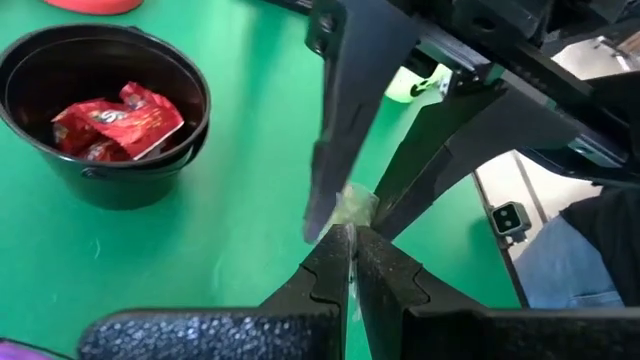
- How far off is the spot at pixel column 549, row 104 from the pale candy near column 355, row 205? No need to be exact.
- 3 in
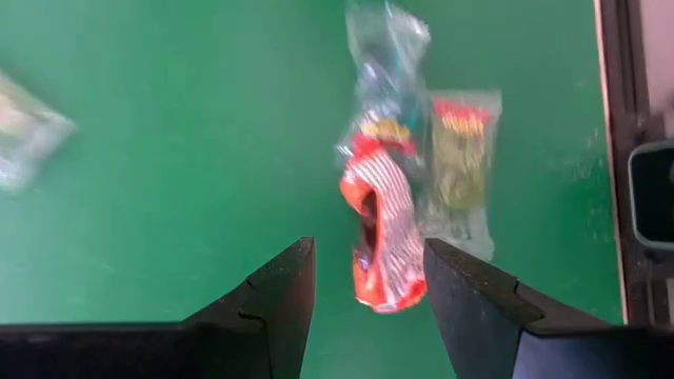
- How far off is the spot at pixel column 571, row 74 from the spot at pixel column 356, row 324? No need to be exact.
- 6 in
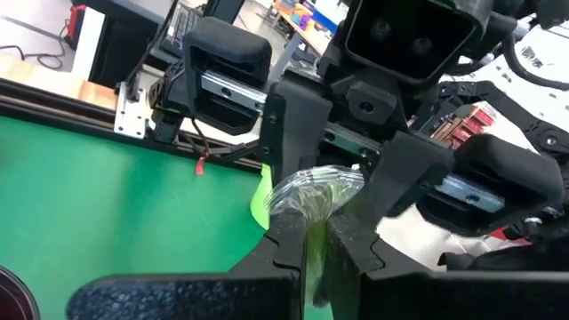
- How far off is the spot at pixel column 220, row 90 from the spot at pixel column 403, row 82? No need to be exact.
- 4 in
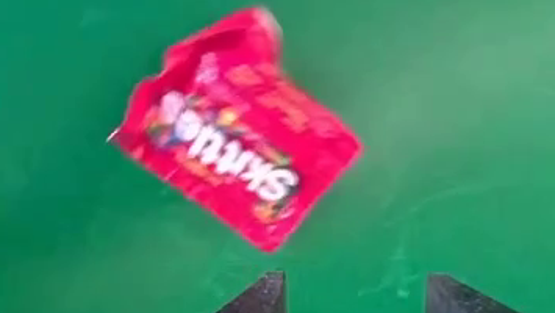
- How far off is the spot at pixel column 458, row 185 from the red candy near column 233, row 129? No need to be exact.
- 4 in
